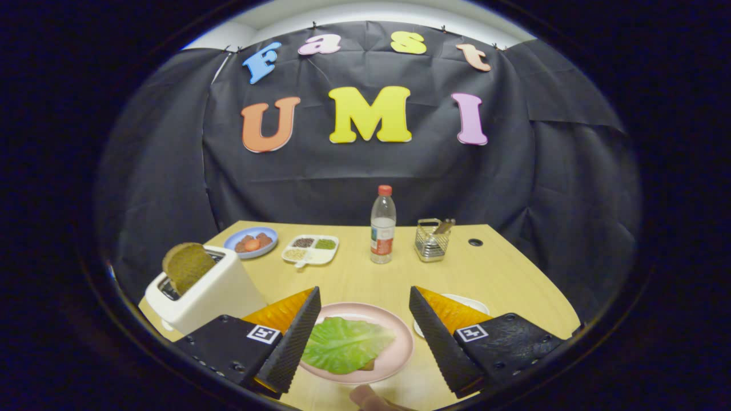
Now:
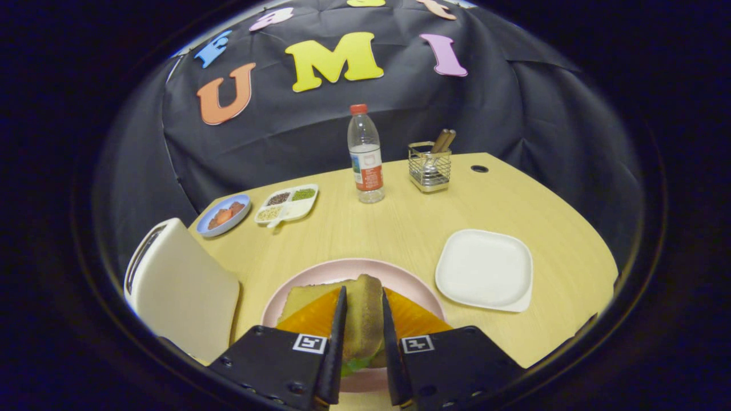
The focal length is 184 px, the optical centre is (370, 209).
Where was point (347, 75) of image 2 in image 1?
[379, 135]
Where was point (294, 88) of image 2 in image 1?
[331, 138]
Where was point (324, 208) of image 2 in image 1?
[341, 260]
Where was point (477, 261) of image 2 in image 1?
hidden
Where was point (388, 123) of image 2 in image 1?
[406, 189]
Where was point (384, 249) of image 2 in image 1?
[383, 300]
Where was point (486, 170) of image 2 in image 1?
[481, 244]
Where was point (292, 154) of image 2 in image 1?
[319, 201]
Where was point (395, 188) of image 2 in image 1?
[401, 253]
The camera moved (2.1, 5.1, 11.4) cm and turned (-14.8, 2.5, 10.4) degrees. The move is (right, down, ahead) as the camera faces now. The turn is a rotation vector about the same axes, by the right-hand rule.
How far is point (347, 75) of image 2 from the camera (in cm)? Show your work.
Same point in image 1: (379, 135)
Lens distortion: too large to triangulate
Depth by eye ≈ 50.8 cm
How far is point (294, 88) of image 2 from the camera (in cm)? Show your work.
Same point in image 1: (331, 138)
Lens distortion: too large to triangulate
Depth by eye ≈ 50.3 cm
